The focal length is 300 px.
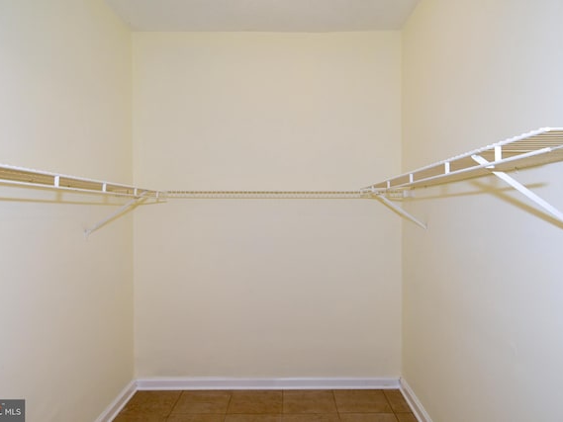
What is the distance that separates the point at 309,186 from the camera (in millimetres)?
2390

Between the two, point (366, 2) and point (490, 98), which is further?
point (366, 2)

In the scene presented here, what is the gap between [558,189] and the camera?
0.98m

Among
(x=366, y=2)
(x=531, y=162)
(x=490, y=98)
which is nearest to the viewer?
(x=531, y=162)

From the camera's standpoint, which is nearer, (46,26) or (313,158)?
(46,26)

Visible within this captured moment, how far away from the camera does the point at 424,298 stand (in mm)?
1974

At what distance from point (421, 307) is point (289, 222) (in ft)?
3.59

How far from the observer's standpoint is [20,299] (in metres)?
1.29

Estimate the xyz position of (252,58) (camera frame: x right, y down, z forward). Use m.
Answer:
(-0.23, -1.21, 2.38)

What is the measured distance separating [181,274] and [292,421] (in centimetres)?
131

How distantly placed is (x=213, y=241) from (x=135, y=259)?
637 millimetres

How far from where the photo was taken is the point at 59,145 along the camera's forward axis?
1.53m

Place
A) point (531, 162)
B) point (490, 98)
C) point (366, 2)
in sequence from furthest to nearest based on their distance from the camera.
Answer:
point (366, 2) → point (490, 98) → point (531, 162)

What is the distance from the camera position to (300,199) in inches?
94.3

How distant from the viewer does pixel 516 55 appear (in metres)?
1.15

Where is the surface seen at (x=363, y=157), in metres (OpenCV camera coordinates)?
(0.65, -0.42, 2.39)

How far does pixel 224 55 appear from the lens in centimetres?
237

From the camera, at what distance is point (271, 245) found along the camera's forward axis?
2.39 metres

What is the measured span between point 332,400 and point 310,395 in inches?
6.7

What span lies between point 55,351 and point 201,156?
5.04 feet

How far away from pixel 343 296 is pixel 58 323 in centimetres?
186

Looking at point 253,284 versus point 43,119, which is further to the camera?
point 253,284

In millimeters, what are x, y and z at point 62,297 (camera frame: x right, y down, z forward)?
(-1149, 457, 1542)
